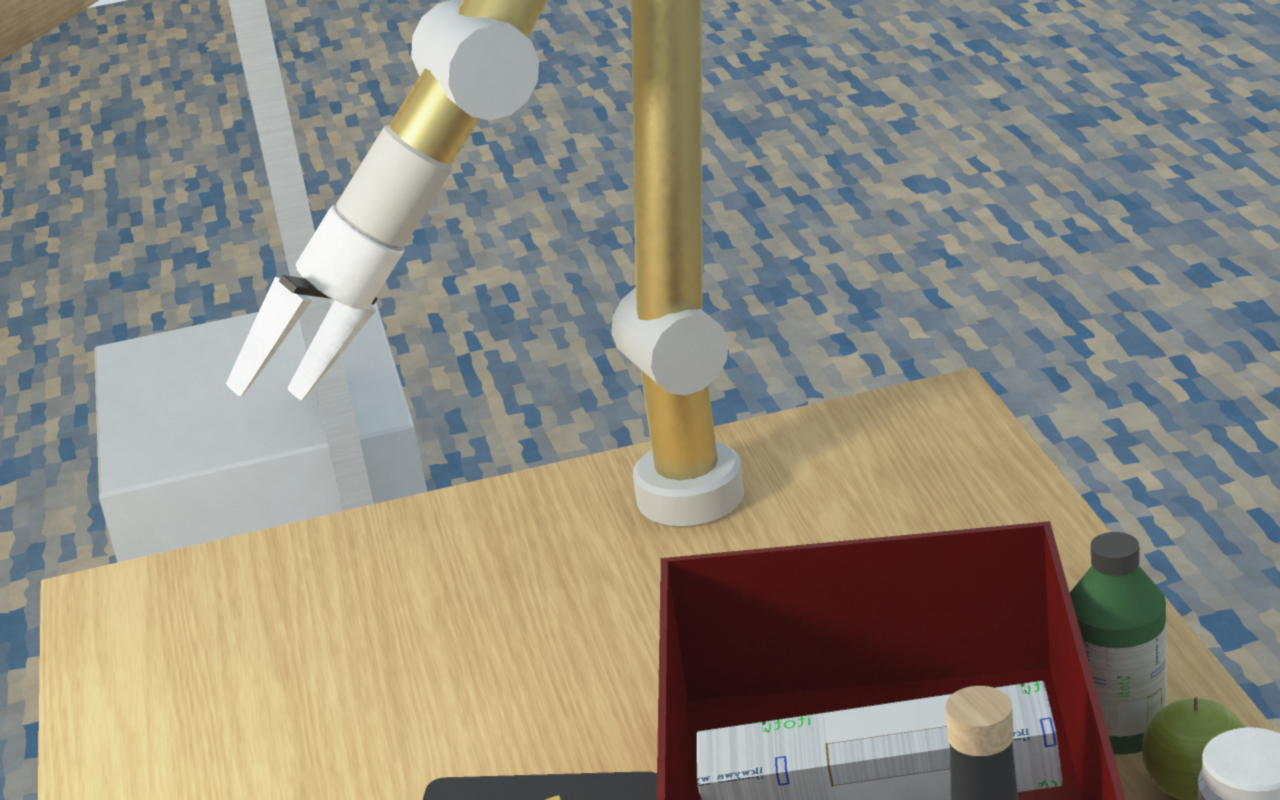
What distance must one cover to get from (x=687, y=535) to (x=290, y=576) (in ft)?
1.038

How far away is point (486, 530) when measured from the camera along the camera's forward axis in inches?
69.16

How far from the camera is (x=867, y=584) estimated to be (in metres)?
1.472

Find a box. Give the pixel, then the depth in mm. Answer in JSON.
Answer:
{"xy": [866, 752], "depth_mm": 1260}

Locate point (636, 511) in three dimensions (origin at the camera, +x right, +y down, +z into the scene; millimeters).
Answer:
(-3, 89, 1754)

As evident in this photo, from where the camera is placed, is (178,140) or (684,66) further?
(178,140)

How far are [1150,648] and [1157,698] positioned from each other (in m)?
0.043

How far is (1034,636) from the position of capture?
1490mm

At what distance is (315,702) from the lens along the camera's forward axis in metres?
1.581

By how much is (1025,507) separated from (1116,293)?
1.843m

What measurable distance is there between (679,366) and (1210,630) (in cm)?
124.4

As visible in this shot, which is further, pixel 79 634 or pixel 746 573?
pixel 79 634

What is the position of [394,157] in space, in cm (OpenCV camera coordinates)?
(-16.7, -16.5, 148.5)

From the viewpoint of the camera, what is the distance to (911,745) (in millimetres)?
1257

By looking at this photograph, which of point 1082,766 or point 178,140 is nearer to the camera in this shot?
point 1082,766

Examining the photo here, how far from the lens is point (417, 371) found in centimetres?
352.2

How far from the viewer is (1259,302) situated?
337.2 centimetres

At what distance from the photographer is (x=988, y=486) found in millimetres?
1721
